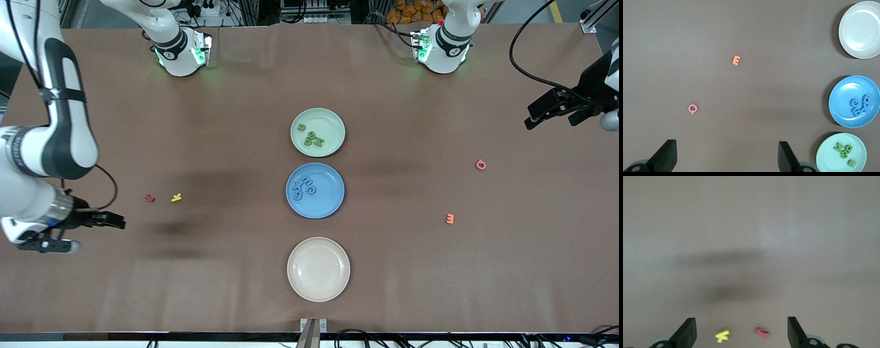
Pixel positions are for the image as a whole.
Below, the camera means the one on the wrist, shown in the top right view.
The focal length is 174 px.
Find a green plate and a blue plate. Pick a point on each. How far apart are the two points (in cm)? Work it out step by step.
Green plate: pixel (828, 158), depth: about 67.6 cm
Blue plate: pixel (842, 97), depth: about 65.1 cm
Difference in the image plane: about 24.3 cm
Depth difference = 67.6 - 65.1 = 2.5 cm
Distance = sqrt(difference in the image plane^2 + depth difference^2) = sqrt(24.3^2 + 2.5^2) = 24.4 cm
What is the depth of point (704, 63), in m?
0.624
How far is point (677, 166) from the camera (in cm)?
66.2
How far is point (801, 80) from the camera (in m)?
0.645
